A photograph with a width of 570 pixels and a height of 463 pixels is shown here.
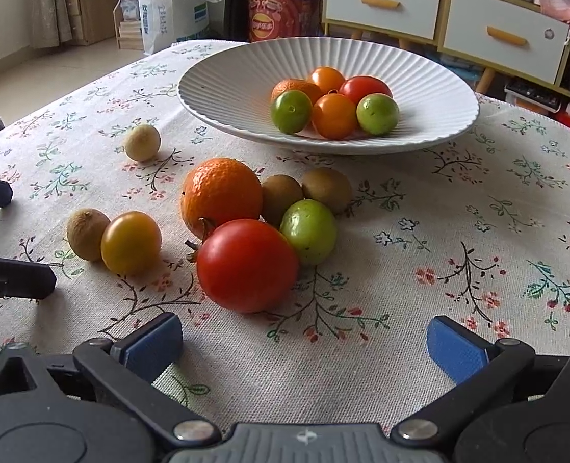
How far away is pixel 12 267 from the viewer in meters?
0.14

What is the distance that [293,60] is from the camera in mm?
312

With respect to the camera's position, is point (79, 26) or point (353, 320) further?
point (79, 26)

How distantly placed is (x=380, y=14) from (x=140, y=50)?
1145mm

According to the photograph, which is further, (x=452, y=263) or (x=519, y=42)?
(x=519, y=42)

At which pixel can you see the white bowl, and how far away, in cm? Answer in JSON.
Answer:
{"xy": [216, 99], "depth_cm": 24.8}

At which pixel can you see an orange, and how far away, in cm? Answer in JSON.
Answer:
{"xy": [222, 192], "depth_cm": 16.3}

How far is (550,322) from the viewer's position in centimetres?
14.7

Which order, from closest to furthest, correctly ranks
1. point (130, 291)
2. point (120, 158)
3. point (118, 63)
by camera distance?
point (130, 291), point (120, 158), point (118, 63)

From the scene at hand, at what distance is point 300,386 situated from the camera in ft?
0.43

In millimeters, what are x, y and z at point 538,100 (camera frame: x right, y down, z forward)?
(740, -387, 886)

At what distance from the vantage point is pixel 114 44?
1.71m

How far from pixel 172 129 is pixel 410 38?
1000 mm

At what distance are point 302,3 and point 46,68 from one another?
1.34m

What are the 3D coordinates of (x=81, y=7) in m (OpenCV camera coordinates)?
(-1.150, -1.232, 1.616)

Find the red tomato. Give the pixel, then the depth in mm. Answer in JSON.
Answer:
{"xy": [248, 265], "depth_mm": 142}

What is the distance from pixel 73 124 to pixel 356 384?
315 mm

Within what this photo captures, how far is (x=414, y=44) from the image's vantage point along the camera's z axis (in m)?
1.04

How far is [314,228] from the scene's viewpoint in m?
0.16

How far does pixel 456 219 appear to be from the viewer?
0.20 metres
